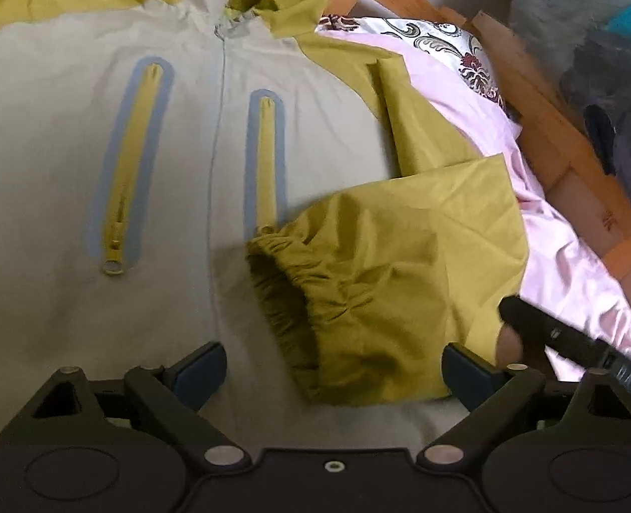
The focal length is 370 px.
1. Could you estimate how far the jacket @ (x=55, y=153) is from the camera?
About 15.9 cm.
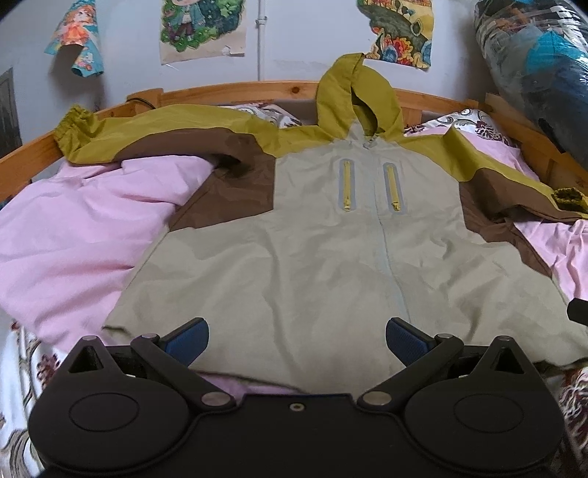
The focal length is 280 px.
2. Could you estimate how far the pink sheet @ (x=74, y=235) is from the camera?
About 21.1 cm.
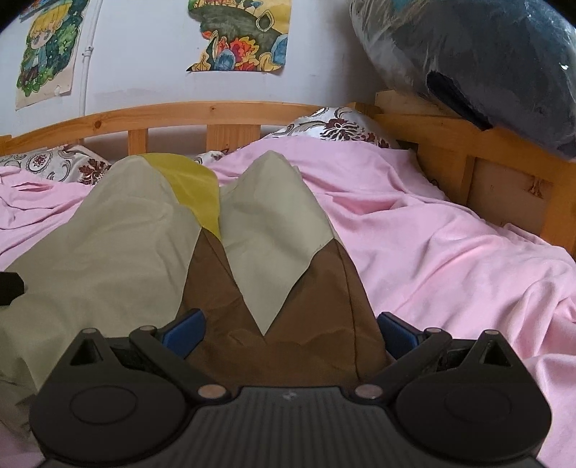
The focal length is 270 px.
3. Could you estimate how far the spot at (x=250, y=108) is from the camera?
About 51.8 cm.
